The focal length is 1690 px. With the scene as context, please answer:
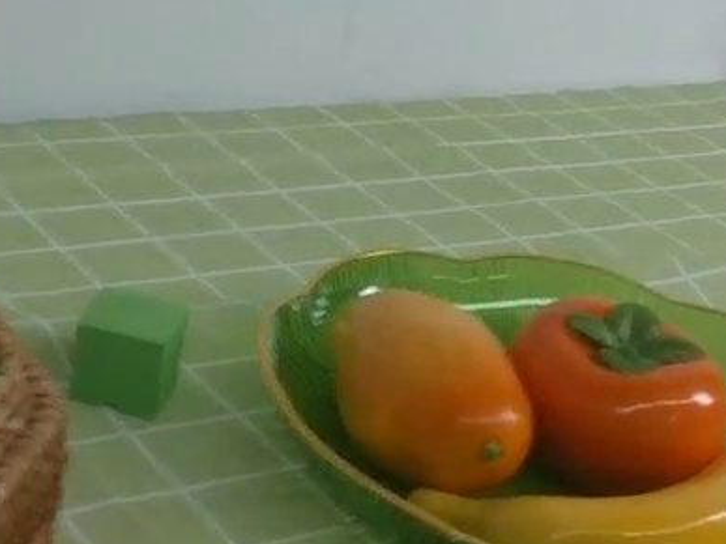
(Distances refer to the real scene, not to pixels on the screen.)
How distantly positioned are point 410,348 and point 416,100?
493 mm

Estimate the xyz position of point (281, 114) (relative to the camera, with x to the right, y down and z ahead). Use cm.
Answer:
(-4.8, -9.4, 100.1)

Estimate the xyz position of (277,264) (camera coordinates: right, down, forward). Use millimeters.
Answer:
(-40, -4, 799)

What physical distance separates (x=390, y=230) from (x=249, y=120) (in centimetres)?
15.7

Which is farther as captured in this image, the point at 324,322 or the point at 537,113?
the point at 537,113

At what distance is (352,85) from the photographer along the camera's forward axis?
1.030 meters

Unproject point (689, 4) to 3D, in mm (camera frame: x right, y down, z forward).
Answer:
(225, -185, 1180)

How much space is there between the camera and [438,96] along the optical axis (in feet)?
3.541

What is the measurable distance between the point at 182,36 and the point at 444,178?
0.548 feet

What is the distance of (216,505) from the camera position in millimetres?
596

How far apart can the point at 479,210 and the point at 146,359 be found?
1.096 ft

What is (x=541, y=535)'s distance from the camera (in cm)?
55.4

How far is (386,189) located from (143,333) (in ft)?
1.050

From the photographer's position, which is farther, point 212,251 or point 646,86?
point 646,86

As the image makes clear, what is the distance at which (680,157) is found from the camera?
1.062 meters

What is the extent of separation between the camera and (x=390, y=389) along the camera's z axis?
0.580 metres

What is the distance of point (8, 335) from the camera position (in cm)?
41.1

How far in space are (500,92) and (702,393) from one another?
0.515 meters

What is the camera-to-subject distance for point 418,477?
0.581m

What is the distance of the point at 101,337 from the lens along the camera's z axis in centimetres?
61.6
